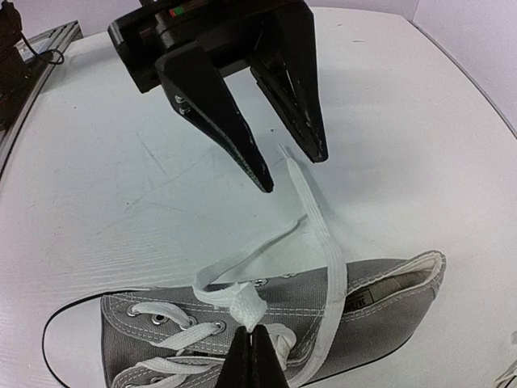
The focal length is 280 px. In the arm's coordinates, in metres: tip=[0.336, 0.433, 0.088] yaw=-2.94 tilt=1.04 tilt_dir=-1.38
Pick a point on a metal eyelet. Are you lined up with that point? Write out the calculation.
Metal eyelet: pixel (192, 319)
Spot straight below the gripper: (252, 343)
Offset right in the picture ≈ -0.033 m
Offset up in the picture ≈ 0.010 m
Picture right, in the arm's axes = (cos(yaw), sin(yaw)) = (cos(-2.94), sin(-2.94)) = (-0.980, -0.200)
Picture up, in the arm's axes = (-sin(yaw), cos(yaw)) = (0.200, -0.980)
Move = offset right · picture right + offset up · picture up = -0.033 · (-0.980, -0.200) + 0.010 · (0.200, -0.980) = (0.034, -0.003) m
New position = tip + move = (0.336, 0.433) + (0.034, -0.003) = (0.370, 0.430) m
Length of the move = √(0.034² + (-0.003)²) = 0.034 m
Lined up (within 0.02 m)? 0.034 ≥ 0.02, so no
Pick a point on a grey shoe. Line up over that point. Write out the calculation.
Grey shoe: pixel (95, 339)
Spot straight below the gripper: (252, 343)
Offset right in the picture ≈ -0.090 m
Offset up in the picture ≈ -0.008 m
Picture right, in the arm's axes = (cos(yaw), sin(yaw)) = (cos(-2.94), sin(-2.94)) = (-0.980, -0.200)
Picture up, in the arm's axes = (-sin(yaw), cos(yaw)) = (0.200, -0.980)
Move = offset right · picture right + offset up · picture up = -0.090 · (-0.980, -0.200) + (-0.008) · (0.200, -0.980) = (0.087, 0.026) m
New position = tip + move = (0.336, 0.433) + (0.087, 0.026) = (0.423, 0.459) m
Length of the move = √(0.087² + 0.026²) = 0.091 m
Lined up to begin with (within 0.02 m)? 0.091 ≥ 0.02, so no
